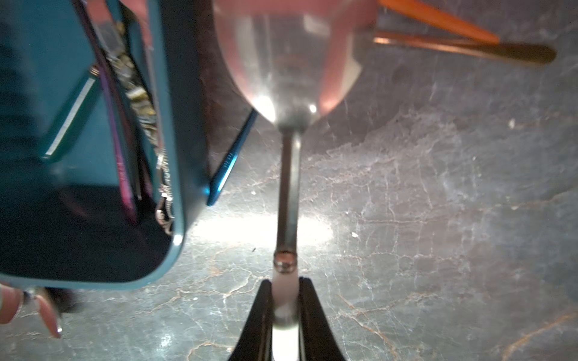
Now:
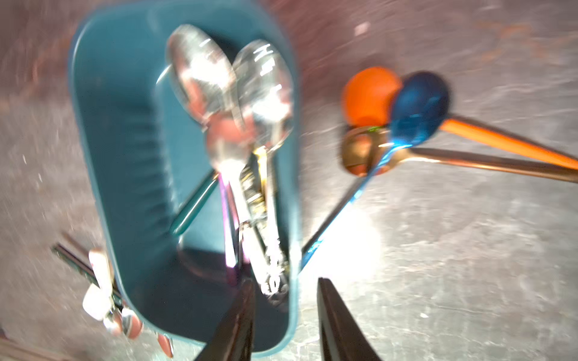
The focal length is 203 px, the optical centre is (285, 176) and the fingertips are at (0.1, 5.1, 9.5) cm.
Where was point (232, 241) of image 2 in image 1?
[126, 163]
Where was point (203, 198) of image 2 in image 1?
[83, 106]
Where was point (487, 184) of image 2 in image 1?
[406, 67]
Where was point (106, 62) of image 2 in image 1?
out of view
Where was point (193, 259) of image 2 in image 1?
[79, 197]
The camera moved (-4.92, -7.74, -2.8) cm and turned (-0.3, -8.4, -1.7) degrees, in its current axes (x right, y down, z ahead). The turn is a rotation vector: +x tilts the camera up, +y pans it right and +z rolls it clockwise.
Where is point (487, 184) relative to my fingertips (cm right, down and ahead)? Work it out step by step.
In image 1: (406, 67)
Lens distortion: small
Corrected for the turn = (406, 67) rotated by (0.3, 8.4, 1.7) degrees = (455, 58)
Shift in y = 58 - 184 = -126 px
Pixels from centre = 58 - 176 = -118 px
Depth = (focal length * move down - pixels from centre * move ahead) / shift = (203 * (-7.74) - (-118) * (-2.8)) / (-126) = (-1571.22 - 330.4) / (-126) = -1901.62 / (-126) = 15.1 cm
Right of the camera = (x - centre x) * depth / focal length = (487 - 285) * 15.1 / 203 = 15.0 cm
Down from the camera = (y - centre y) * depth / focal length = (184 - 176) * 15.1 / 203 = 0.6 cm
Offset = (right, down, depth) - fingertips = (15.0, 0.6, 15.1) - (0.1, 5.1, 9.5) = (14.9, -4.5, 5.6) cm
Between the fingers? no
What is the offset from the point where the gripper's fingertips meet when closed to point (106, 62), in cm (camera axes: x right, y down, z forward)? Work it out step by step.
In image 1: out of view, so can't triangulate
Depth by eye ≈ 14.9 cm
Right of the camera ≈ -13.2 cm
Down from the camera ≈ -7.8 cm
Offset = (right, down, depth) - fingertips = (-13.2, -7.8, 14.9) - (0.1, 5.1, 9.5) = (-13.3, -12.9, 5.4) cm
Between the fingers? no
